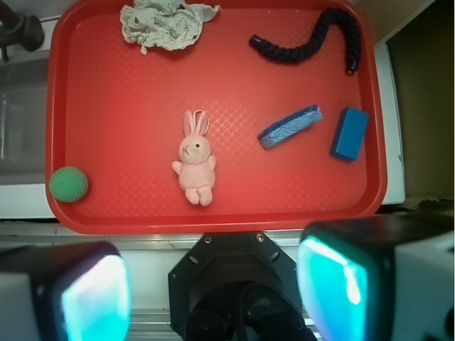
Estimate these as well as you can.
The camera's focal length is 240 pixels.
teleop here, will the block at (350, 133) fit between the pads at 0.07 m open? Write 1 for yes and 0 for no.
1
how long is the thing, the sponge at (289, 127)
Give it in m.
My estimate is 0.074 m.
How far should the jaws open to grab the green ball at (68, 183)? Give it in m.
The green ball at (68, 183): about 0.041 m.
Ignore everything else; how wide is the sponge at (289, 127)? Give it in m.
Around 0.021 m across.
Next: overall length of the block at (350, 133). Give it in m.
Approximately 0.064 m.
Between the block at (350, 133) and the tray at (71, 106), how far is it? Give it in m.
About 0.343 m.
